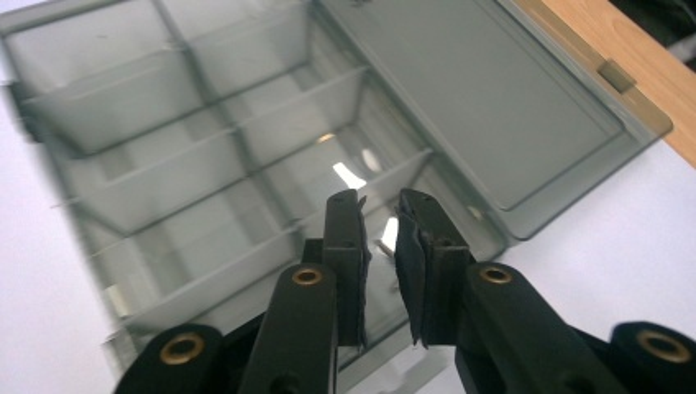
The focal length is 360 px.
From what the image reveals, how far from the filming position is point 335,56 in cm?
20.6

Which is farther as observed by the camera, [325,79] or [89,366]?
[325,79]

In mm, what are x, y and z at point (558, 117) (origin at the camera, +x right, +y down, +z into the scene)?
(125, -47, 209)

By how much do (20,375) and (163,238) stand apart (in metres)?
0.071

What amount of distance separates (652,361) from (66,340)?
0.188 metres

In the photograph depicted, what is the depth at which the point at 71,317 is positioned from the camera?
0.148m

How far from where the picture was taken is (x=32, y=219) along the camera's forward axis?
0.532 ft

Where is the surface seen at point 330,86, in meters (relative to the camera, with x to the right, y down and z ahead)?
(-0.007, -0.048, 0.153)

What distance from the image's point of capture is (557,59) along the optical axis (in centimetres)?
22.6

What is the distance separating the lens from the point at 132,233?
6.33 inches

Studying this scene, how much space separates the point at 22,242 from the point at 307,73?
16.0 cm

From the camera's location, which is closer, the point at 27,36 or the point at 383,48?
the point at 27,36

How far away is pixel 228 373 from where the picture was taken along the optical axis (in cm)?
6.0

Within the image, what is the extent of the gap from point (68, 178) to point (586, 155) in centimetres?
27.1

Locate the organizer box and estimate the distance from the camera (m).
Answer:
(204, 164), 0.149 m

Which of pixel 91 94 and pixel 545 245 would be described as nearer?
pixel 91 94

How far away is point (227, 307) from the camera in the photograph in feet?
0.501

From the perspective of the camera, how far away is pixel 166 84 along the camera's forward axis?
16.4 cm
